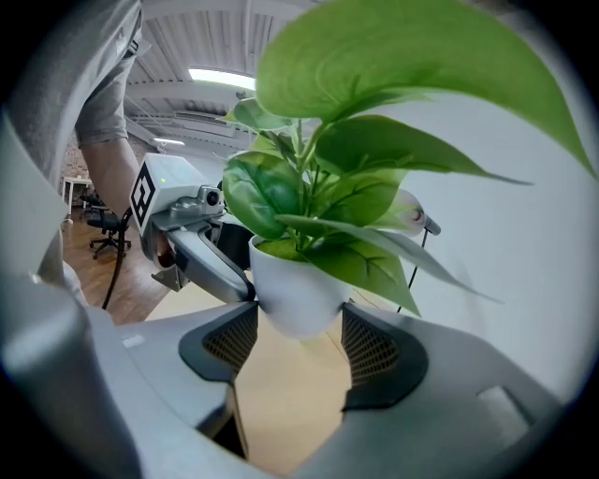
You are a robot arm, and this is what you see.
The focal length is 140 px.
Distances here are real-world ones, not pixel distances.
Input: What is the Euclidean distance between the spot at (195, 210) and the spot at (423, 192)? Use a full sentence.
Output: Going straight from the spot at (195, 210) to the spot at (423, 192) covers 95.5 centimetres.
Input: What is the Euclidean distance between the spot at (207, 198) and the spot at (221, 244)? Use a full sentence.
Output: Going straight from the spot at (207, 198) to the spot at (221, 244) covers 6.1 centimetres.
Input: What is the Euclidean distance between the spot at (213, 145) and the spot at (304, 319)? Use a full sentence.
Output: Going straight from the spot at (213, 145) to the spot at (304, 319) covers 601.2 centimetres.
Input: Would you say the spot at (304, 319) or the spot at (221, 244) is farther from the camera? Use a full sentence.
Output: Looking at the spot at (304, 319) and the spot at (221, 244), the one further back is the spot at (221, 244).
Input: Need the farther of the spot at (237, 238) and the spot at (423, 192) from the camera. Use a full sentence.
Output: Depth comparison of the spot at (237, 238) and the spot at (423, 192): the farther is the spot at (423, 192).
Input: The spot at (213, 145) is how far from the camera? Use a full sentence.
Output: Looking through the camera, the spot at (213, 145) is about 406.2 centimetres away.
